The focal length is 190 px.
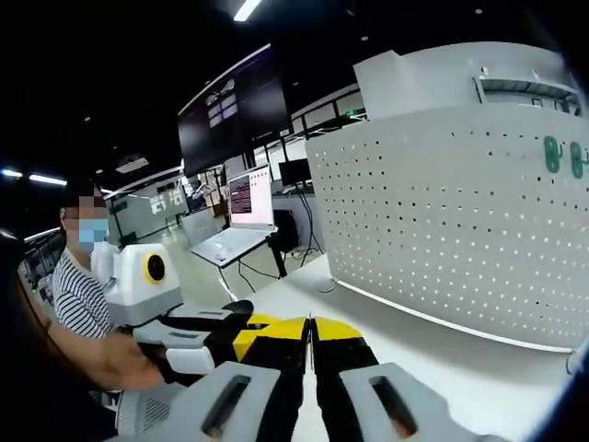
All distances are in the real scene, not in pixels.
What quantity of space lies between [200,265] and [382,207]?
329.9cm

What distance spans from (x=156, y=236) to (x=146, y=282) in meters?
6.031

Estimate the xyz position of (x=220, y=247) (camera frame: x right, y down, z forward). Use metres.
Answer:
(-0.321, 0.080, 0.680)

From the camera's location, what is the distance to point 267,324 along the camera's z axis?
0.431ft

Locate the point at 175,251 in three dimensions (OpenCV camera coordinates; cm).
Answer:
(-318.1, 62.9, 394.5)

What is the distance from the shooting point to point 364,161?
0.318 metres

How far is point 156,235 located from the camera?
14.548 ft

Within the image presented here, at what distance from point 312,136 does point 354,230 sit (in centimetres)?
441.4

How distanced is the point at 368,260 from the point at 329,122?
414.7 centimetres

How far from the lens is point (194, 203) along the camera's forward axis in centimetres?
427.5

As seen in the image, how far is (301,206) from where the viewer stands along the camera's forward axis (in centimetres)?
247.8

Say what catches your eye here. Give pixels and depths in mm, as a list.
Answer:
- laptop (231, 230): 853 mm

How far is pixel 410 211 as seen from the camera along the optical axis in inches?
11.03

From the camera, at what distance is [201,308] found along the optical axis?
0.153m

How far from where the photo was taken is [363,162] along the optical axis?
0.322 metres

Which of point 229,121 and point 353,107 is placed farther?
point 353,107

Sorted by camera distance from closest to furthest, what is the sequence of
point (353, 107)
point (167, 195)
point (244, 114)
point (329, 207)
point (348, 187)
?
point (348, 187)
point (329, 207)
point (244, 114)
point (353, 107)
point (167, 195)

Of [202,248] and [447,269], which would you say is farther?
[202,248]
